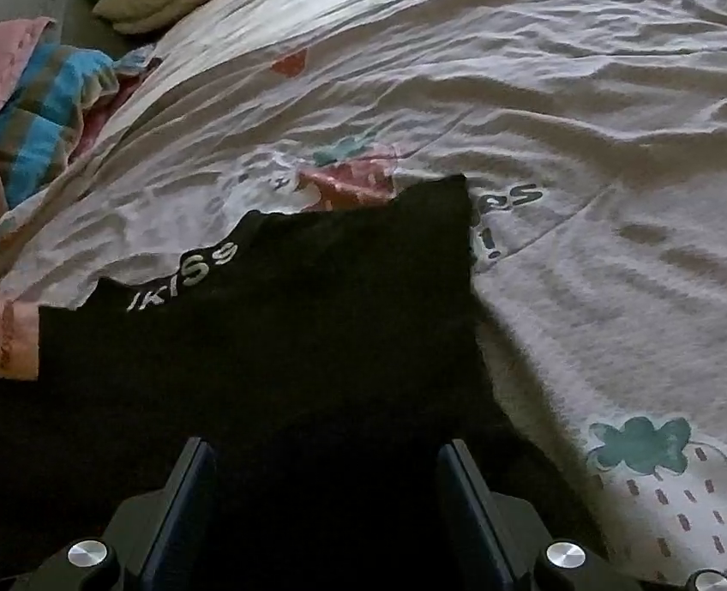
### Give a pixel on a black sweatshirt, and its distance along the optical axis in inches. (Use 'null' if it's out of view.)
(297,342), 9.6 inches

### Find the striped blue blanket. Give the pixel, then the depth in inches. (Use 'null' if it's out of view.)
(57,102), 29.1 inches

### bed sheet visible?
yep

